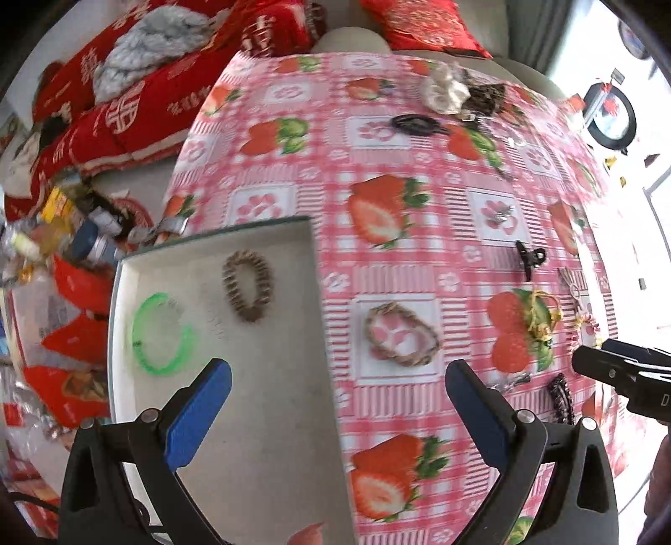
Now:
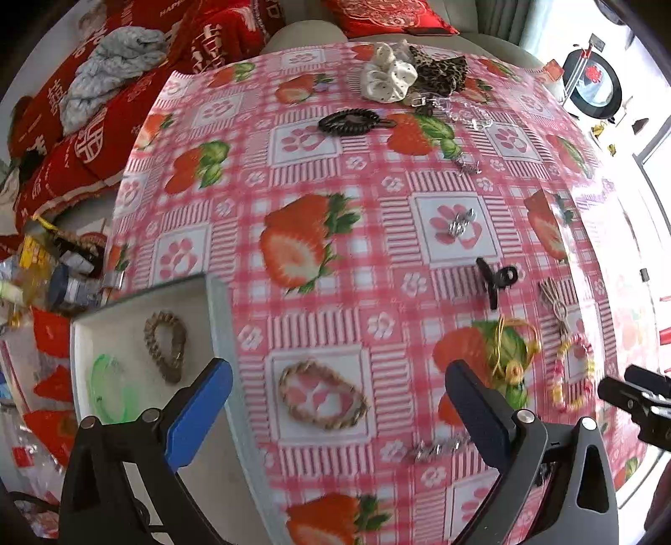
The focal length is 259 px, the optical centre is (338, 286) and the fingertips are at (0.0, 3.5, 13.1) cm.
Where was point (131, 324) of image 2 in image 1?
[197, 265]
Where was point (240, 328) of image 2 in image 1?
[328, 274]
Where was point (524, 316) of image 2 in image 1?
[548, 292]
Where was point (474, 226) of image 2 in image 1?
[512, 219]
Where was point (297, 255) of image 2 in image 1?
[381, 219]
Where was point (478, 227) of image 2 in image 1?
[515, 220]
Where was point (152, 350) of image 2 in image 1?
[229, 286]
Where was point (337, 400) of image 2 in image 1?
[414, 339]
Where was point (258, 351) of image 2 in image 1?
[344, 294]
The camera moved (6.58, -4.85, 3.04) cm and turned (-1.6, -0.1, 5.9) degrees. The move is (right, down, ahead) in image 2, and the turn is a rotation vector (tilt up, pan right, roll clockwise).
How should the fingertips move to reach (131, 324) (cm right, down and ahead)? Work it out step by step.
Match in image 1: (197, 265)
Lens distortion: too large to triangulate
Depth: about 18.8 cm
Right of the camera: about -19.8 cm
Down from the camera: about 3.6 cm
From the fingertips = (right, down, depth) - fingertips = (-19.8, 3.6, 18.8) - (0.0, 3.5, 13.1) = (-19.8, 0.1, 5.7) cm
Between the fingers? no
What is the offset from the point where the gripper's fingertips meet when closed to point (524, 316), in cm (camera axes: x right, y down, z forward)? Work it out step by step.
Match in image 1: (548, 292)
Lens distortion: too large to triangulate
Depth: about 17.6 cm
Right of the camera: about 15.6 cm
Down from the camera: about 2.5 cm
From the fingertips = (right, down, depth) - fingertips = (15.6, 2.5, 17.6) - (0.0, 3.5, 13.1) = (15.6, -1.0, 4.5) cm
Between the fingers? no
